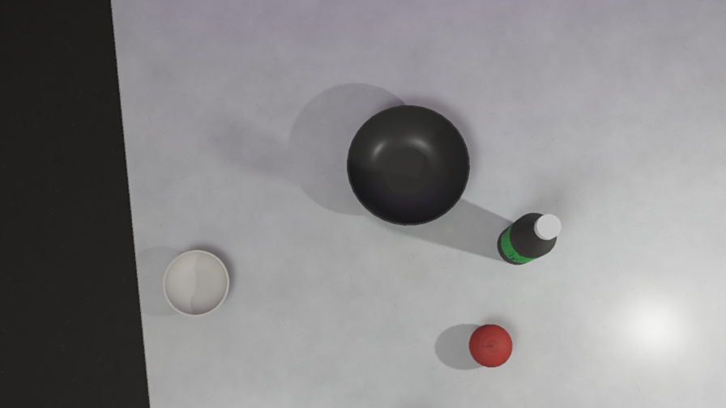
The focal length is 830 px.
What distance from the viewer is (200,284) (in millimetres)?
1235

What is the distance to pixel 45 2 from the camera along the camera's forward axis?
2186 mm

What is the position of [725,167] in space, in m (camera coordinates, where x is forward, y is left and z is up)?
(1.255, -0.551, 0.056)

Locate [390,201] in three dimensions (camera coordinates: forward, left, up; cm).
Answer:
(124.4, -4.1, 0.3)

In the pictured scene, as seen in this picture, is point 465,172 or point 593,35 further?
point 593,35

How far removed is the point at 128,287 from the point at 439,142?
112.2cm

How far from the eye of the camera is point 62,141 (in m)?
2.128

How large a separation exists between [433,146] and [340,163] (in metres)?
0.144

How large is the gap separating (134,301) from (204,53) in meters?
0.963

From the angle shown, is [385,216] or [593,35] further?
[593,35]

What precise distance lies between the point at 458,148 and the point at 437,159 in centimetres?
4.3

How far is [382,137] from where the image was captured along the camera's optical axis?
4.112 ft

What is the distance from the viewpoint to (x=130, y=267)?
2.076 m

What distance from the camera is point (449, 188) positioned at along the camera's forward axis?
123.4 cm

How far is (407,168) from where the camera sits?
1.258 meters

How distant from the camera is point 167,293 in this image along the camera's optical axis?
121.2 cm

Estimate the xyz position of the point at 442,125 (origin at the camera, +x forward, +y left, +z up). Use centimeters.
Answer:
(122.9, -11.9, 11.8)

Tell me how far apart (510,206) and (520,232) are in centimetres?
17.0

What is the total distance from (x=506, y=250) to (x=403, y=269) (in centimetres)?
15.9

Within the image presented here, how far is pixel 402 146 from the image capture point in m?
1.263
